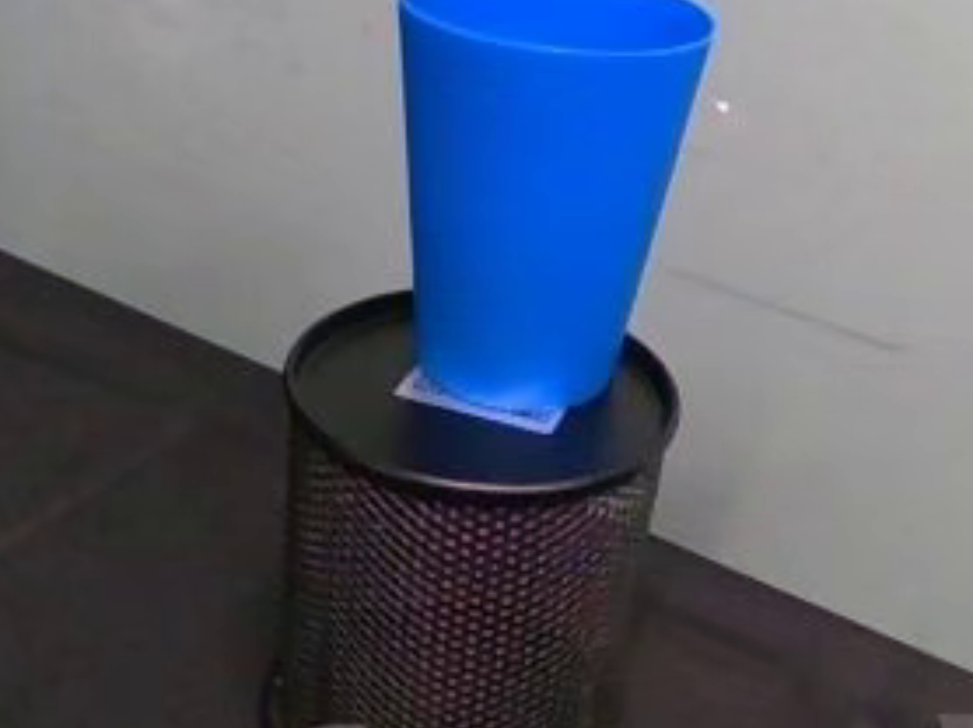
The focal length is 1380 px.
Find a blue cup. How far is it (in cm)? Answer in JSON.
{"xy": [544, 180], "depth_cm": 25.8}
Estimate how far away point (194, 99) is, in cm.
83.0
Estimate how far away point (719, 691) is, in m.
0.357
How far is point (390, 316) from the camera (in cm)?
31.8
